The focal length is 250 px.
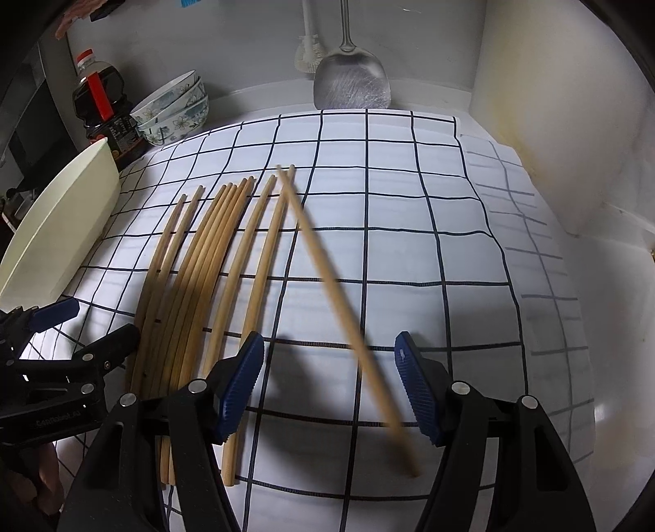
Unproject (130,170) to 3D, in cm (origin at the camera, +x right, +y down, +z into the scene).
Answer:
(-29.4, -16.2, 26.2)

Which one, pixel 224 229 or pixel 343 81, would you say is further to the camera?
pixel 343 81

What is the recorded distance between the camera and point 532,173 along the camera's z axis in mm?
187

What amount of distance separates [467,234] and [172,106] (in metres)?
0.364

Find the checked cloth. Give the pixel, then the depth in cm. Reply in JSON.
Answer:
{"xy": [409, 254], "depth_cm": 15.0}

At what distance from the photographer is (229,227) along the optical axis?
173mm

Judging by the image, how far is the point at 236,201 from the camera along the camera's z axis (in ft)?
0.621

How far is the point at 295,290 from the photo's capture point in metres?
0.146

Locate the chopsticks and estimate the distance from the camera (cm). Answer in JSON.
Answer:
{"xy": [213, 262], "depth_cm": 15.6}

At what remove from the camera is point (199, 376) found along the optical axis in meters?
0.119

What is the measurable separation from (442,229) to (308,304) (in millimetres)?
103

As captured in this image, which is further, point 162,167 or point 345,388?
point 162,167

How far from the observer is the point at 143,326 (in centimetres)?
13.7

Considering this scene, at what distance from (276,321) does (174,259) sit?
102 millimetres

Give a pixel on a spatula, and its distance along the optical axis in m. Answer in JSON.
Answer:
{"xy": [352, 86], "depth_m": 0.228}

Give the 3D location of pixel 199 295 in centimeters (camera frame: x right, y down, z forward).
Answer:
(-8.2, 1.0, 14.4)

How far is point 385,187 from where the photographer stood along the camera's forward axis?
189mm

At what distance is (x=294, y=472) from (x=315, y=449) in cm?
1.6

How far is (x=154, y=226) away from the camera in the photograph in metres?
0.194

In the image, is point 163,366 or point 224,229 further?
point 224,229
